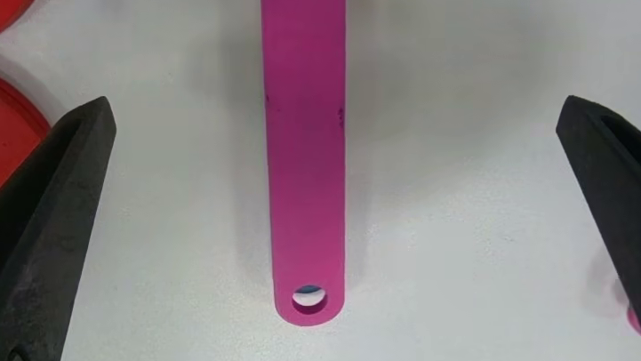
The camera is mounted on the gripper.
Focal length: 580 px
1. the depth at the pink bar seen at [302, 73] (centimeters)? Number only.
13.6
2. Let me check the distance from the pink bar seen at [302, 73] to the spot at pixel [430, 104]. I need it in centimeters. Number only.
3.8
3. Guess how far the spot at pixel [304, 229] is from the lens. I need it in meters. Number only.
0.152
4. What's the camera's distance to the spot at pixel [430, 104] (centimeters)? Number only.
15.3
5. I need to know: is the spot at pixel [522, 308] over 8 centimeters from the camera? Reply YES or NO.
YES
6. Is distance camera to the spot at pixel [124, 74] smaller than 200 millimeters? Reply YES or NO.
YES
